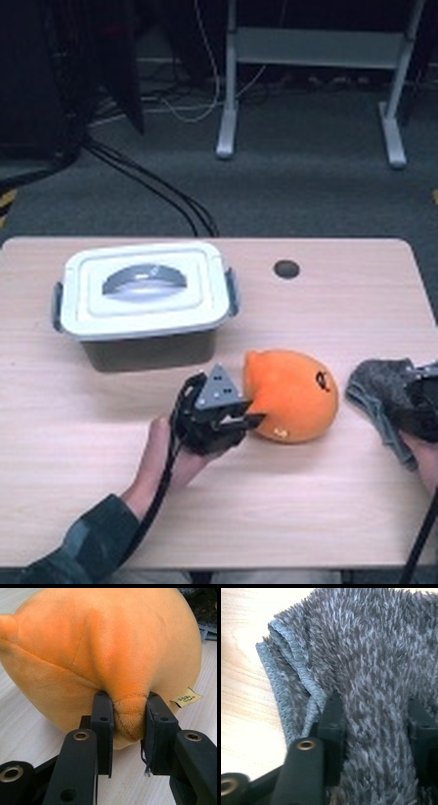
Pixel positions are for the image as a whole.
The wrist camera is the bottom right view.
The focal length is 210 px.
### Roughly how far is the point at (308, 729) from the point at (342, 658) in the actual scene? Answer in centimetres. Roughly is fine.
4

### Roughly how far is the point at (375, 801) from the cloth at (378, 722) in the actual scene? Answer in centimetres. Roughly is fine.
3

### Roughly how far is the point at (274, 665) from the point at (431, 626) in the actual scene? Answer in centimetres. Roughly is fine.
9

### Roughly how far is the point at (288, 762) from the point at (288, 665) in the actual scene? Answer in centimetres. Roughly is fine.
6

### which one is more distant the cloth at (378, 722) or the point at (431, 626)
point at (431, 626)

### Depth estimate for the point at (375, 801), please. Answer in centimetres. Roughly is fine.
7

